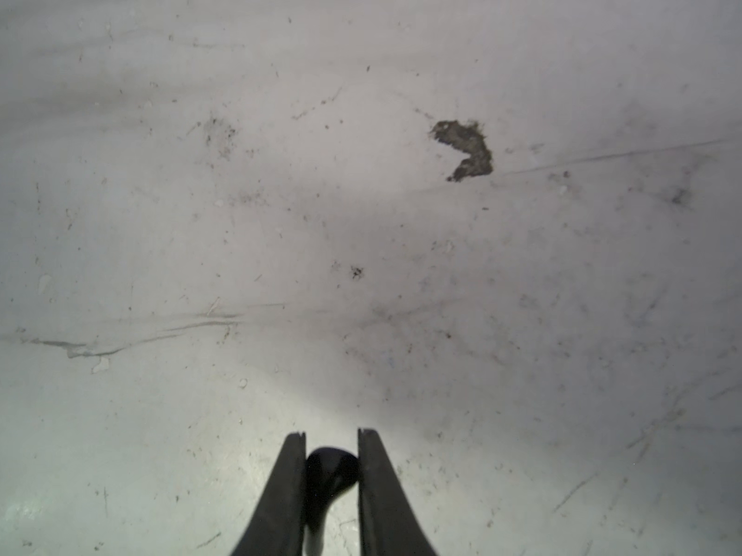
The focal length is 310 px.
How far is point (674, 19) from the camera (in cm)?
13.8
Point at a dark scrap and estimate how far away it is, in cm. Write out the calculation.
Position in the image: (467, 149)
Edges: (452, 120), (473, 176)
Span in pixels = √((473 - 452)² + (176 - 120)²) = 60 px
True span ≈ 2.7 cm
Distance from the camera = focal length × true span / span in pixels = 310 × 2.7 / 60 = 13.9 cm
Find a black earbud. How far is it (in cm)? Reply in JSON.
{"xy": [329, 468], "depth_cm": 8.3}
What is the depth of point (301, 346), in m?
0.146
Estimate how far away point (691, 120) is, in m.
0.133
